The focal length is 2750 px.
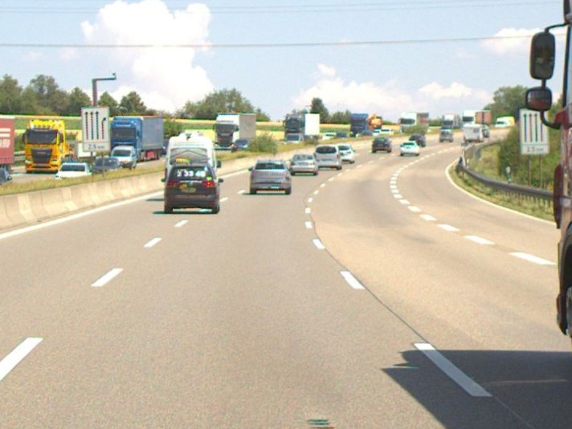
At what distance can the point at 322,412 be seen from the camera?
17.9m

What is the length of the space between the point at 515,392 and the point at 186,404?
271cm

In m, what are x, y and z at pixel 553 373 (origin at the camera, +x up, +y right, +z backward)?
(-1.25, 2.12, -21.86)

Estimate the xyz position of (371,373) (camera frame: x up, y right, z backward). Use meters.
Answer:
(-1.24, 0.66, -21.47)

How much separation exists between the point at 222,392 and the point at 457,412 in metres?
2.08

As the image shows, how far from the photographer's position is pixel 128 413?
1770 cm

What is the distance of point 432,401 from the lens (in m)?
19.1

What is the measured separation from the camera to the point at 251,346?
80.8ft

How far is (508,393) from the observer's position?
19.7 m

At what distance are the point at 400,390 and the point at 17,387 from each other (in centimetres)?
276

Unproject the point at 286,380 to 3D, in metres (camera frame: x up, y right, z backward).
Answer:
(-1.25, 0.00, -20.85)

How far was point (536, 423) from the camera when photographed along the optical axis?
57.1ft

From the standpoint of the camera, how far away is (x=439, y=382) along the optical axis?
818 inches

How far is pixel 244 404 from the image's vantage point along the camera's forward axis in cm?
1864

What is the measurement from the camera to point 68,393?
19.2m
